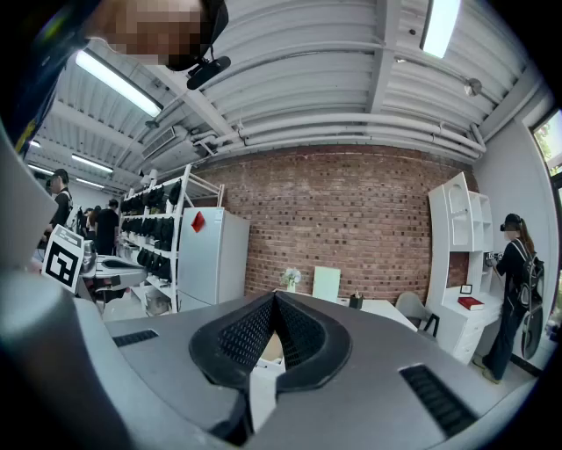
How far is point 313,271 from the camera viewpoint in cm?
135.8

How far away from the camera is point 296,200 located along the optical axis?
150.9cm

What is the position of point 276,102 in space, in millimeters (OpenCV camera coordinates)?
(-47, -1507, 1290)

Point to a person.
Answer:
(514, 290)

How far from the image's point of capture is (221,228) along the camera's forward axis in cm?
104.3

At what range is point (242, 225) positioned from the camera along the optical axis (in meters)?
1.395

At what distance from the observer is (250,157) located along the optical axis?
1.780 metres

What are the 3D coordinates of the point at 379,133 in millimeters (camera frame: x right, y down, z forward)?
(1110, -1022, 1095)

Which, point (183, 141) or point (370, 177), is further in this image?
point (183, 141)

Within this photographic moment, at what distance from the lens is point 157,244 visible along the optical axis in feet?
3.944

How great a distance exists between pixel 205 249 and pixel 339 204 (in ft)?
4.564

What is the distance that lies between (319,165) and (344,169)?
304 mm

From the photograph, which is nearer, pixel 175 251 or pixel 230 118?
pixel 175 251

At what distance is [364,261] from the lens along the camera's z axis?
1222 mm

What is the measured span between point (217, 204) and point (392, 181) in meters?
2.247

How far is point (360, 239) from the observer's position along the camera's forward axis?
1265 millimetres

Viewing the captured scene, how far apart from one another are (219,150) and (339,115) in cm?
156.2

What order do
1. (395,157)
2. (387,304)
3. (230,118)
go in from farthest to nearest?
1. (230,118)
2. (395,157)
3. (387,304)
